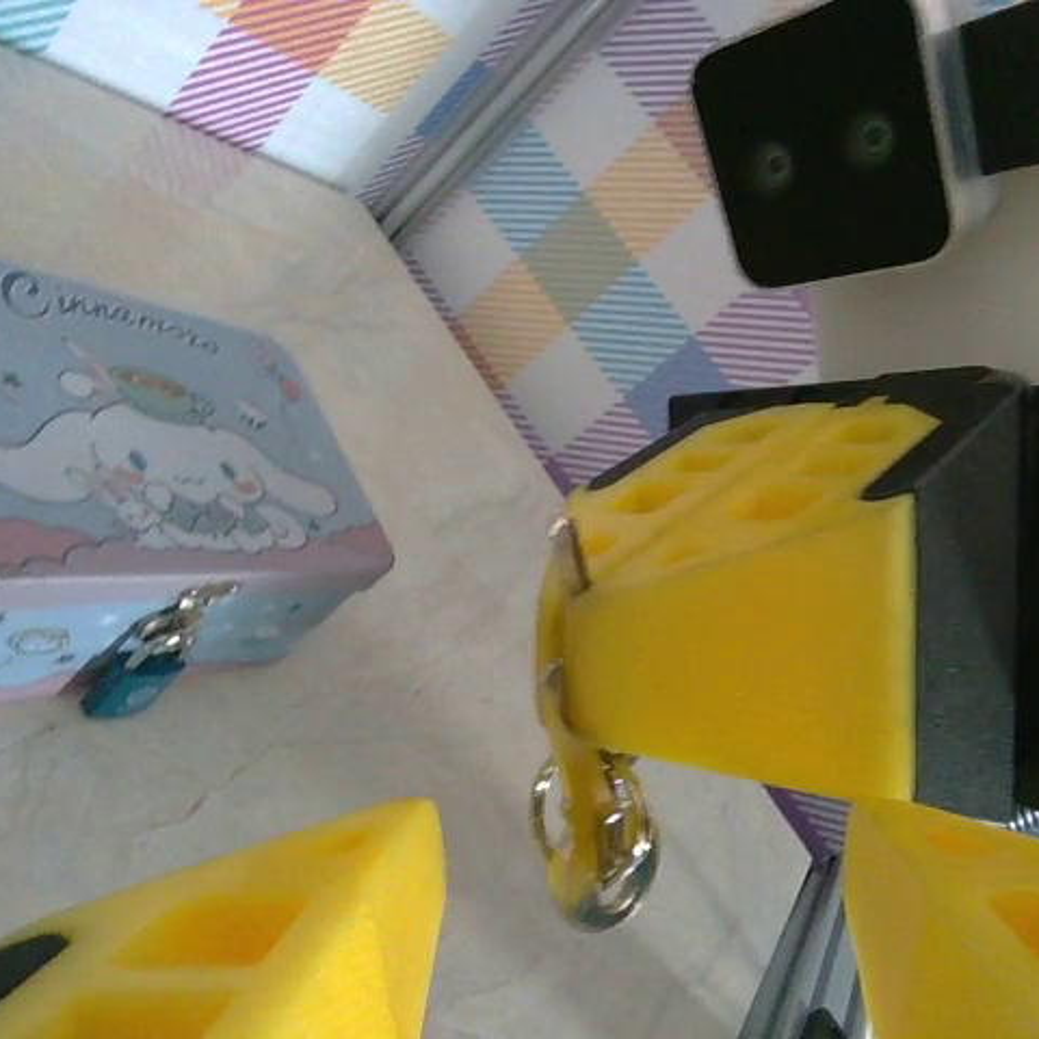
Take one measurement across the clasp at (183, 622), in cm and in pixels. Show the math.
Real span: about 4.3 cm
Edges: (127, 663), (236, 585)
Span in pixels = sqrt((236 - 127)^2 + (663 - 585)^2) = 134 px
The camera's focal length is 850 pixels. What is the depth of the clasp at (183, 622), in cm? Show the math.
Distance = focal length * real span / span in pixels = 850 * 4.3 / 134 = 27.3 cm
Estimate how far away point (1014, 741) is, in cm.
13.1
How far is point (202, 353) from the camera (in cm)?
33.3
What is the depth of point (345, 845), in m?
0.080
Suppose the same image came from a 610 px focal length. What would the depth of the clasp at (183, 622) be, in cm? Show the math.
Distance = focal length * real span / span in pixels = 610 * 4.3 / 134 = 19.6 cm
